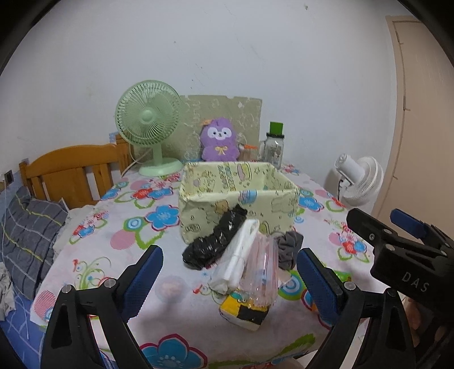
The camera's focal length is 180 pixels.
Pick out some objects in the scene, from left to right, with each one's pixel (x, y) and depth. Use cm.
- green electric fan: [147, 113]; 42.1 cm
- black plastic bag: [202, 252]; 22.5 cm
- purple plush toy: [218, 138]; 61.6 cm
- white plastic bag roll: [226, 276]; 16.7 cm
- gray cloth: [289, 243]; 23.2 cm
- white electric fan: [362, 178]; 67.9 cm

